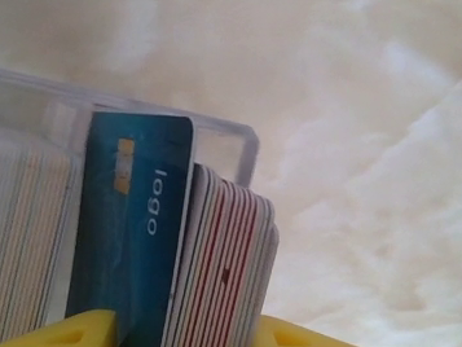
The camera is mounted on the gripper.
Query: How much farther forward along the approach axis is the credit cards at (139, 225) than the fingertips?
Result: 0.4 in
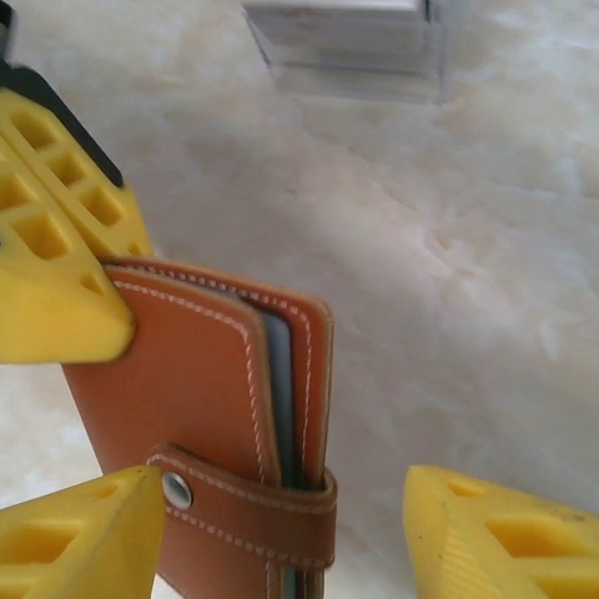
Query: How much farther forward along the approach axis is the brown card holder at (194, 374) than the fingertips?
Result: 0.9 in
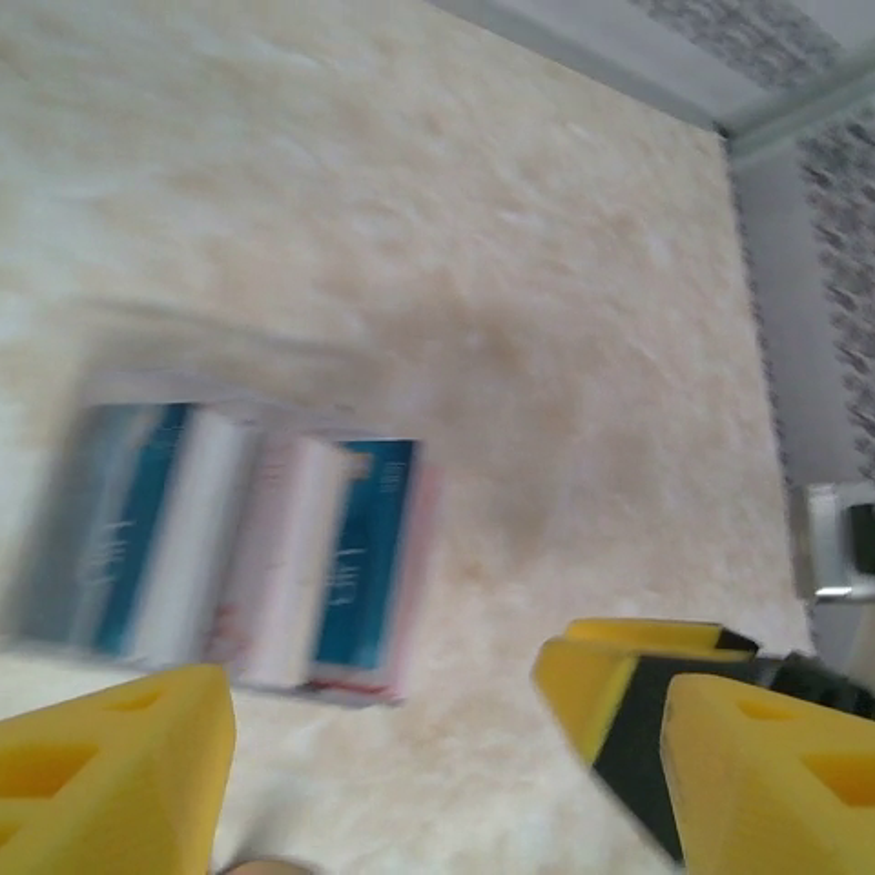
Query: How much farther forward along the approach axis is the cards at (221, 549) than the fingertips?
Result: 5.1 in
